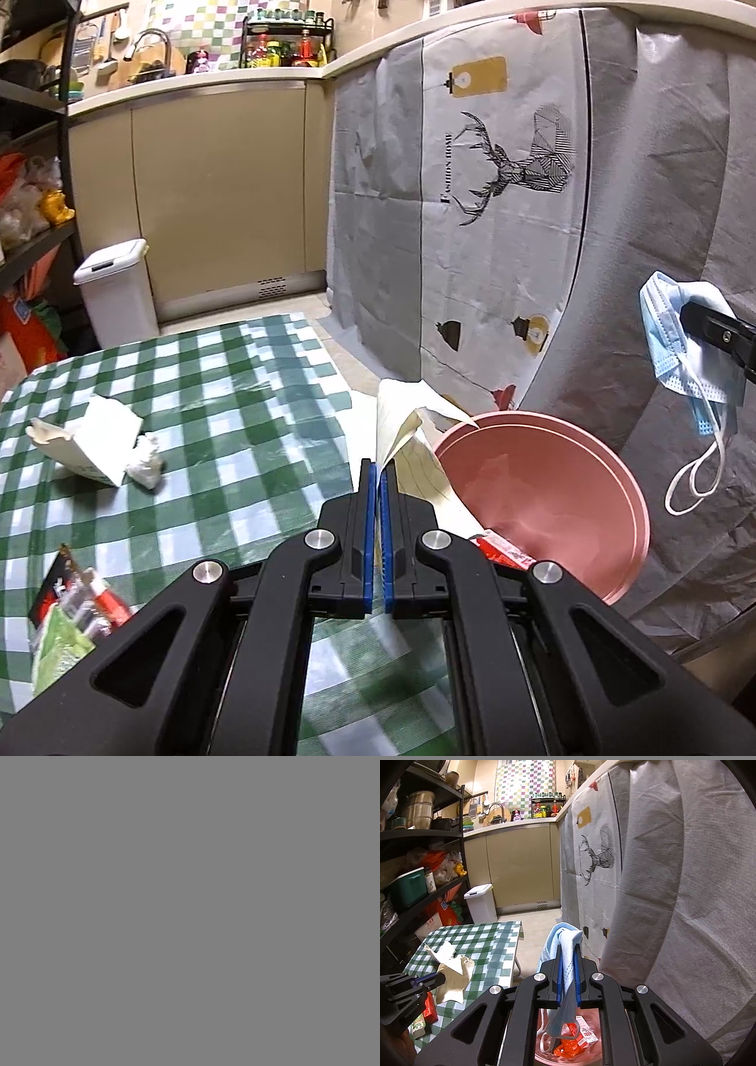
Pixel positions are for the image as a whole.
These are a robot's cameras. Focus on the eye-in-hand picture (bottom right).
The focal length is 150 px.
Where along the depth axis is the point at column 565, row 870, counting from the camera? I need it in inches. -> 36.2 in.
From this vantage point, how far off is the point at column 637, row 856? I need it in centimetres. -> Its depth is about 21.0 cm.
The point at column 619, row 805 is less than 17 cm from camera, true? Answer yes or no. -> no
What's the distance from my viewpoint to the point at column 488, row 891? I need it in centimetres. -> Its depth is about 100.4 cm.
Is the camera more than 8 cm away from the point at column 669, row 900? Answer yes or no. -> yes
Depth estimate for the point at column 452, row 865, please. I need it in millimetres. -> 861 mm or so.
